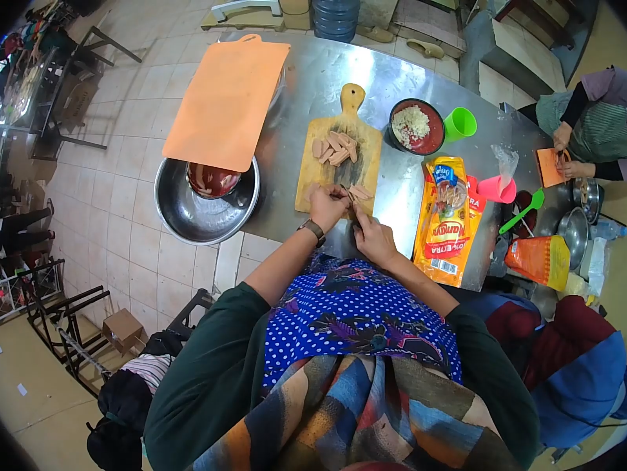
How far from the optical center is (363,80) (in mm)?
549

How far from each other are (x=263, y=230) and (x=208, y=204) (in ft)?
0.519

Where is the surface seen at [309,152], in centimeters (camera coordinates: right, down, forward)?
(-1.1, -19.9, 55.3)

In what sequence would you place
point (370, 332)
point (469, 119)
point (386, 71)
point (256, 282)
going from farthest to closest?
point (386, 71) → point (469, 119) → point (256, 282) → point (370, 332)

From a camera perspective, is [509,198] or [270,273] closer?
[270,273]

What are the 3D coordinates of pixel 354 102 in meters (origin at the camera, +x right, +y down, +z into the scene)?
(0.101, -0.336, 0.536)

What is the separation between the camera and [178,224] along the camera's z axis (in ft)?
1.708

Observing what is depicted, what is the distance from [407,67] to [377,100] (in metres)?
0.162

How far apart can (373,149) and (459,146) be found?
0.263 meters

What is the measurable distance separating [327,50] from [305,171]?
375 mm

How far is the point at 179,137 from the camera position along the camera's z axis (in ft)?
1.567

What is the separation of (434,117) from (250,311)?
1.926 feet

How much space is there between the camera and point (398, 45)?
117.8 centimetres

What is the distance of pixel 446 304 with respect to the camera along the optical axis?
37.8 centimetres

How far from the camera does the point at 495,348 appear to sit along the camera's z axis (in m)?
0.256

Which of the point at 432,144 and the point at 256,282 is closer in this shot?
the point at 256,282

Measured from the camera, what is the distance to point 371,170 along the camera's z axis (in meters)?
0.552

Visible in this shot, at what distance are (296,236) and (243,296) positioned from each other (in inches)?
5.99

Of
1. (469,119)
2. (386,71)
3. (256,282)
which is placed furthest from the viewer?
(386,71)

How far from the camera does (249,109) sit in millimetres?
482

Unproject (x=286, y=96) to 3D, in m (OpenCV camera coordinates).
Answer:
(-0.076, -0.372, 0.566)

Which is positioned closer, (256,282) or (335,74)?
(256,282)

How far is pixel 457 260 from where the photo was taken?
0.570 metres
